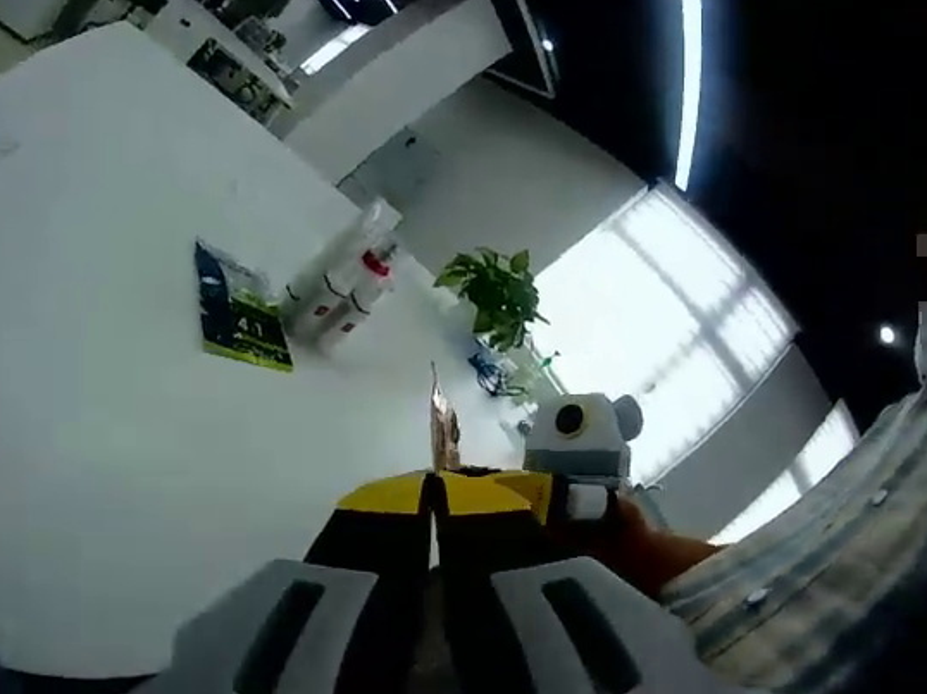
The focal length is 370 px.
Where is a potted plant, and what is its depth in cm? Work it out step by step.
Location: (490, 279)
Opposite edges: (471, 255), (527, 325)
Size in the image = sqrt((527 - 471)^2 + (325 - 255)^2) = 90 px
Real size ≈ 31.2 cm
Depth = focal length * real size / size in the image = 370 * 31.2 / 90 = 128.3 cm
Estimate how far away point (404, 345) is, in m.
0.735
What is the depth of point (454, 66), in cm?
255.4
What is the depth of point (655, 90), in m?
2.000
